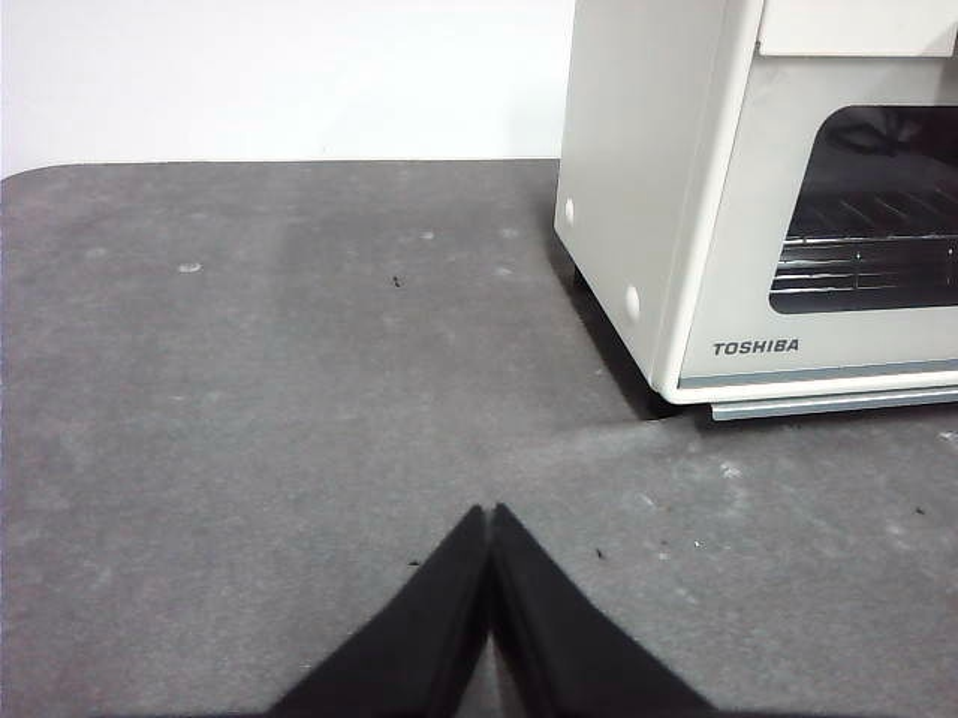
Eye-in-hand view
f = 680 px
- Distance of the toaster oven from the gripper fingertips? A rough figure will do. Don't use digits.
- twenty centimetres
